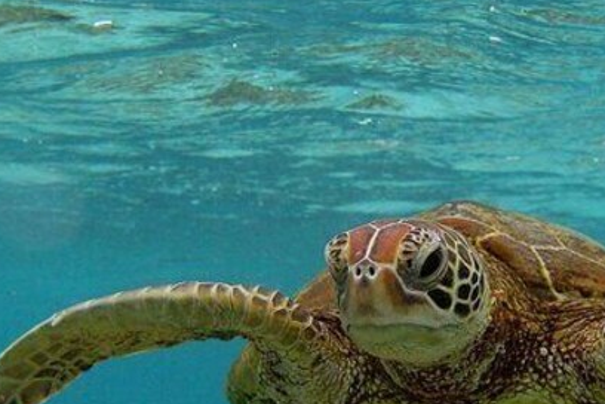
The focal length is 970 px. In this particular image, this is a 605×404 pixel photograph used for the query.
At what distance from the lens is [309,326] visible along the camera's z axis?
4.31m

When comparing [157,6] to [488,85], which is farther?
[488,85]

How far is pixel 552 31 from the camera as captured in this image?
44.7 feet

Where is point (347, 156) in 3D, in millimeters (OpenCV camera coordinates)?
(1017, -997, 21715)

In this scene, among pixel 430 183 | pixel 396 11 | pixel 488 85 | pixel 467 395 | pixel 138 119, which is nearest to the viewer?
pixel 467 395

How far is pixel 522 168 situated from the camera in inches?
873

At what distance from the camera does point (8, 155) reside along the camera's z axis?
22745 mm

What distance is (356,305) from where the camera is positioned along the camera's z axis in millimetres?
3259

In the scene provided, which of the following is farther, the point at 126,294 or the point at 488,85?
the point at 488,85

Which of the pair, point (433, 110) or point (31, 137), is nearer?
point (433, 110)

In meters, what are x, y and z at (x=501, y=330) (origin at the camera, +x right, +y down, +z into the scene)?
(0.89, 0.57, 4.23)

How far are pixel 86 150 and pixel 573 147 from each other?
10.5 meters

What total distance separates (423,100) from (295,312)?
521 inches

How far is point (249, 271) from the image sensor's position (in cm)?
4473

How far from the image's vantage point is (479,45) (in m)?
14.3

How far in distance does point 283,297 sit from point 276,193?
73.0ft

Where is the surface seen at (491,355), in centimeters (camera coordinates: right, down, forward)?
(84, 68, 423)

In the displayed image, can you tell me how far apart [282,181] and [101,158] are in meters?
4.57

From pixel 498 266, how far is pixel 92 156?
18.8 m

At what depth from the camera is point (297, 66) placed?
15.6 meters

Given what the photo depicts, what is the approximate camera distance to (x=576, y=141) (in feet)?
63.8

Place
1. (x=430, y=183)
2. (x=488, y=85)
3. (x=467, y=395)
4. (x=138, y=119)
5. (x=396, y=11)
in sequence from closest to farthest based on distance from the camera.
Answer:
(x=467, y=395), (x=396, y=11), (x=488, y=85), (x=138, y=119), (x=430, y=183)

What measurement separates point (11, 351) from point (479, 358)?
2.24 metres
